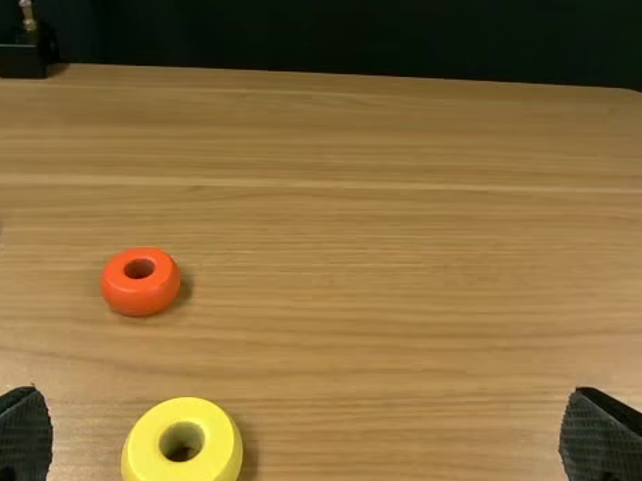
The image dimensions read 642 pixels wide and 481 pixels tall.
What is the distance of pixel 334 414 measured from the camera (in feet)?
0.852

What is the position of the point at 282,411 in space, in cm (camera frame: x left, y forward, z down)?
(1.9, 25.7, 8.2)

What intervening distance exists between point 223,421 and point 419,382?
0.347 feet

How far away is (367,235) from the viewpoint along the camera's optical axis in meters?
0.372

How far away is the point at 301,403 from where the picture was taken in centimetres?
26.2

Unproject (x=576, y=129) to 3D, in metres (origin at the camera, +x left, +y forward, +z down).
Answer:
(-0.258, 0.542, -0.112)

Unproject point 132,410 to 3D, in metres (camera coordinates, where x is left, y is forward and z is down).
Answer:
(0.089, 0.250, 0.080)

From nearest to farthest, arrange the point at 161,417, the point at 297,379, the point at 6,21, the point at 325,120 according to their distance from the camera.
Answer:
1. the point at 161,417
2. the point at 297,379
3. the point at 325,120
4. the point at 6,21

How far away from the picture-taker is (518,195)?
1.420 feet

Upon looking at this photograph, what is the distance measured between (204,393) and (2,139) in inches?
12.29

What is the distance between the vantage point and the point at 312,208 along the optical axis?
39.3 cm

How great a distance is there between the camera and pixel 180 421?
0.225 metres

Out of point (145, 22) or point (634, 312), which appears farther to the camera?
point (145, 22)

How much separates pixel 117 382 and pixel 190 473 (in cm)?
7.5

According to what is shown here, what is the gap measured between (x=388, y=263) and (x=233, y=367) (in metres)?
0.127

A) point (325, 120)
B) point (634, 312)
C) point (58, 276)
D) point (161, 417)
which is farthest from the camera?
point (325, 120)

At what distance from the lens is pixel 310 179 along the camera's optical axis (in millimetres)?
424

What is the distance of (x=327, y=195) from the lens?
408mm

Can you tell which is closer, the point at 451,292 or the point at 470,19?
the point at 451,292

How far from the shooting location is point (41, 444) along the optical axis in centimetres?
9.3

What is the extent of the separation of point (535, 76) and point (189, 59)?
468 mm

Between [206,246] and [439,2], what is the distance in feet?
1.615
